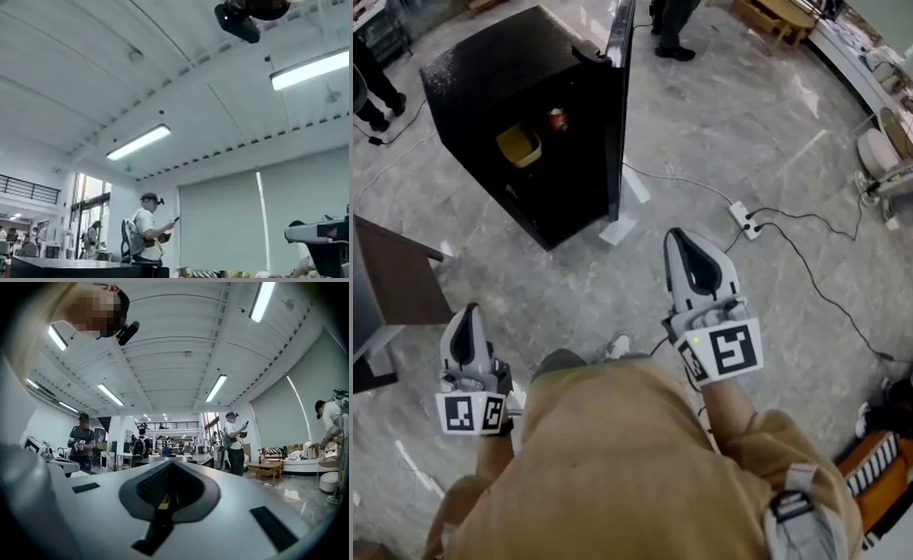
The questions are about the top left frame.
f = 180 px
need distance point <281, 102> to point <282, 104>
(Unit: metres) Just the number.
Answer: 0.06
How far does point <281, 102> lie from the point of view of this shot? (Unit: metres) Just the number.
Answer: 2.53
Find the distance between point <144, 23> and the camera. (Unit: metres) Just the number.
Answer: 1.63
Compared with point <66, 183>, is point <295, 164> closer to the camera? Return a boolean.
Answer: True
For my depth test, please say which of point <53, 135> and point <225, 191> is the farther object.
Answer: point <225, 191>
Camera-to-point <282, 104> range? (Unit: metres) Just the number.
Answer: 2.57
